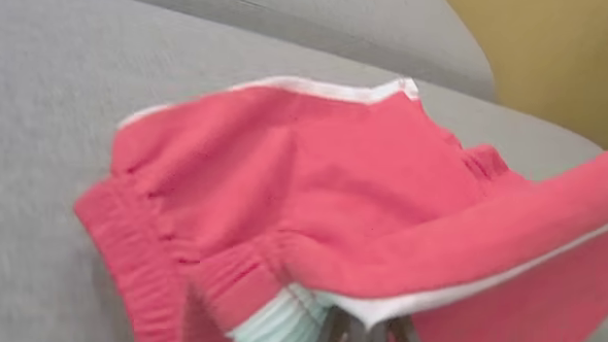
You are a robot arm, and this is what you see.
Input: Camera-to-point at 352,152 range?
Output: It's 28 cm away.
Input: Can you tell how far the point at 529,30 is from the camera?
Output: 77 cm.
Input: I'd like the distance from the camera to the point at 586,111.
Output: Somewhere near 74 cm.
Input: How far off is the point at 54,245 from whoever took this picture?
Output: Its depth is about 19 cm.
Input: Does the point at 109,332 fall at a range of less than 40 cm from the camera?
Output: Yes.
